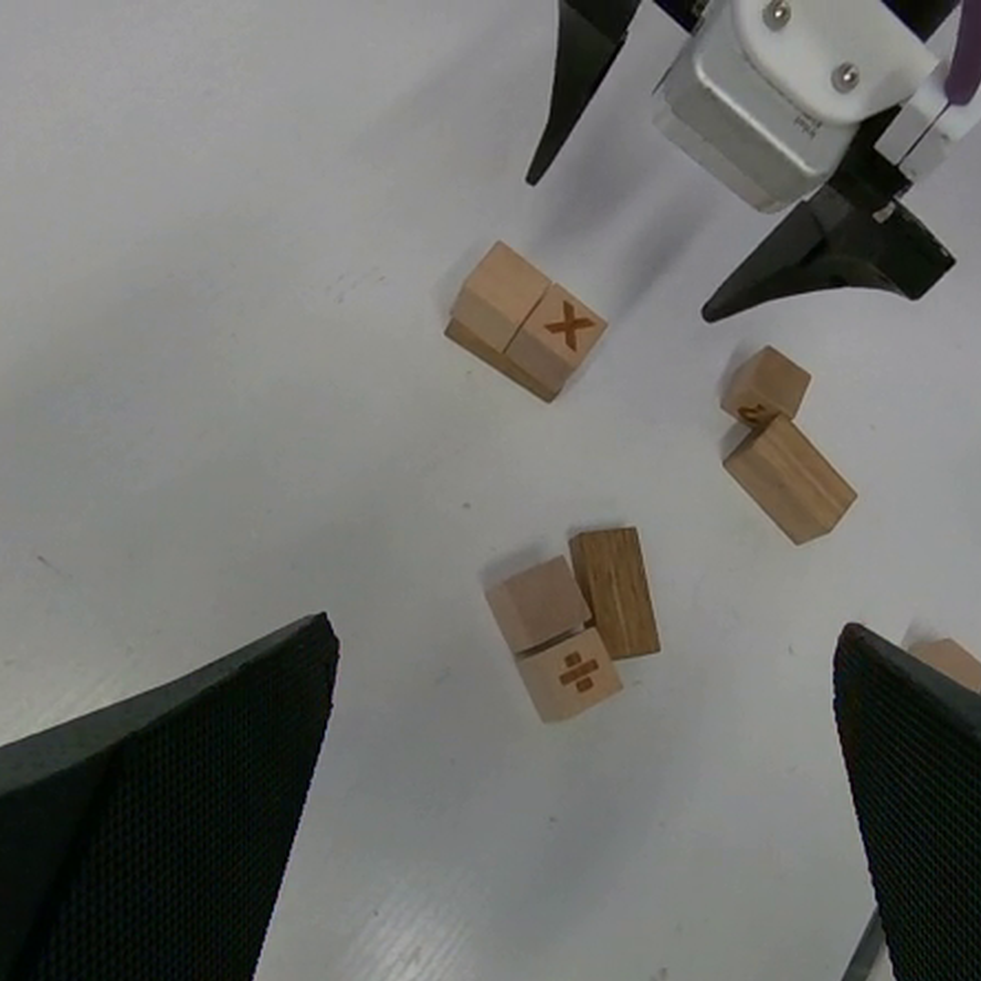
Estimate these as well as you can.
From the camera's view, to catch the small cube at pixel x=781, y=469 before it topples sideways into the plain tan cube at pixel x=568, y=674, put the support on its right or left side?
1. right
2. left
2
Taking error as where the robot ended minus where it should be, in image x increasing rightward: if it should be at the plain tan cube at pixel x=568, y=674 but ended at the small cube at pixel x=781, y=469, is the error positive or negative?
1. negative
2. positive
2
